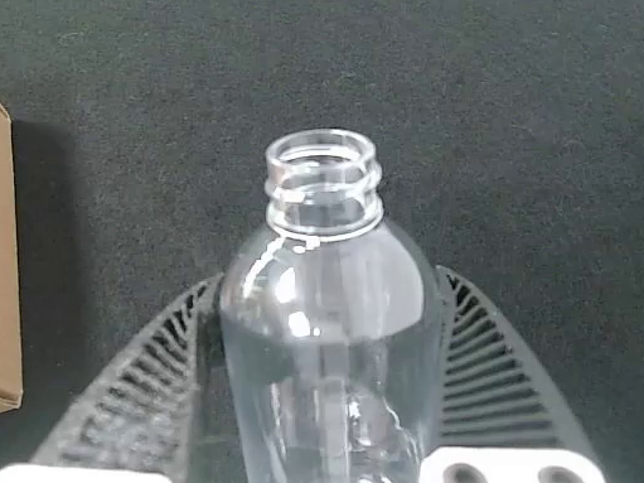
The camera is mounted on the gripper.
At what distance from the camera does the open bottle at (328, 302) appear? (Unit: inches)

It's about 4.7 inches away.

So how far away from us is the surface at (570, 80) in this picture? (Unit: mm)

About 271 millimetres.

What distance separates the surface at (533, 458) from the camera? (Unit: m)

I'd say 0.084 metres.

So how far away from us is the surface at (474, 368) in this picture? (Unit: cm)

Approximately 10.6 centimetres.

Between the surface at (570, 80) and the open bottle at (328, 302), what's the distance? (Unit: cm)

21.1 centimetres or so.

